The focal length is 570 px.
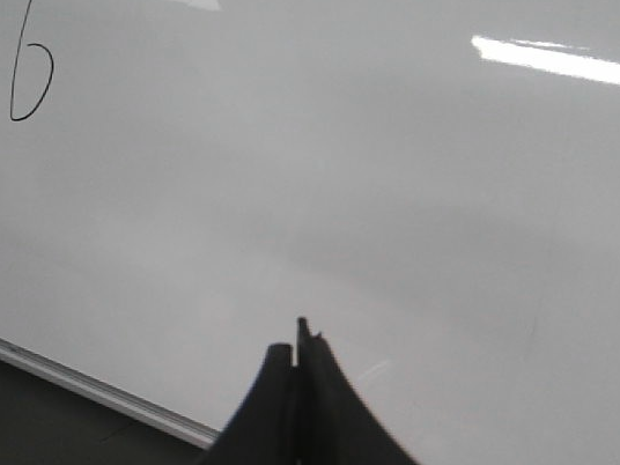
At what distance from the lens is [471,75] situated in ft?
0.979

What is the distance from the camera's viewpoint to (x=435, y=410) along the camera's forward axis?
13.75 inches

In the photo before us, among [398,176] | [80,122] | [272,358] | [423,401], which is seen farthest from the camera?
[80,122]

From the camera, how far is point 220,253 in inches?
14.65

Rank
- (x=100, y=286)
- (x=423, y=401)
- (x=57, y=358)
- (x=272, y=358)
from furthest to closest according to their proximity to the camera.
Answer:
(x=57, y=358) > (x=100, y=286) > (x=423, y=401) > (x=272, y=358)

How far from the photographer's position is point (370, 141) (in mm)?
323

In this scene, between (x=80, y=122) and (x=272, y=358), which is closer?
(x=272, y=358)

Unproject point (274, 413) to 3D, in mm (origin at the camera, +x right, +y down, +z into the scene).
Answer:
(-5, 27, 85)

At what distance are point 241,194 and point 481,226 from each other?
0.475 ft

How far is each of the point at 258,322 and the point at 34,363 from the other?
207 millimetres

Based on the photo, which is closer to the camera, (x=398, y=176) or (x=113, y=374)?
(x=398, y=176)

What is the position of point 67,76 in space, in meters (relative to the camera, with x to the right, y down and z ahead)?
(-0.162, -0.104, 0.378)

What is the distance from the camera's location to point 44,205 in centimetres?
41.0

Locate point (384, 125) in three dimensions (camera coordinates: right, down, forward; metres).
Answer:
(0.041, -0.059, 0.318)

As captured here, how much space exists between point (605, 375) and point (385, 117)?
181 mm

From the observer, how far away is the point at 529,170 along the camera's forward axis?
11.84 inches

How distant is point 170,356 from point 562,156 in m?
0.284

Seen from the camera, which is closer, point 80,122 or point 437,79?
point 437,79

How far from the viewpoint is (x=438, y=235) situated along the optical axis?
32.3 centimetres

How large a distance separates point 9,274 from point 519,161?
37.4cm

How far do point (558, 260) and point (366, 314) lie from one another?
0.111m

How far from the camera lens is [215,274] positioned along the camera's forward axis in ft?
1.239

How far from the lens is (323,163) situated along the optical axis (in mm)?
335
